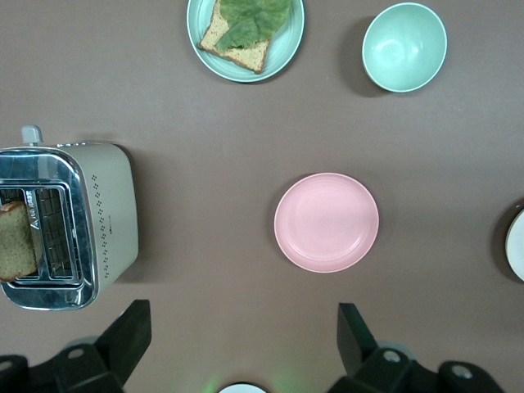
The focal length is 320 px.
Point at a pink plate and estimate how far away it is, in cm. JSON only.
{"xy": [326, 216], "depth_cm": 62.3}
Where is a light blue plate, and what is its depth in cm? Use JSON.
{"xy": [286, 40], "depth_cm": 55.3}
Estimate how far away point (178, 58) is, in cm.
57.1
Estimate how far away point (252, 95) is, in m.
0.58
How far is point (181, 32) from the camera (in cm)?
56.2
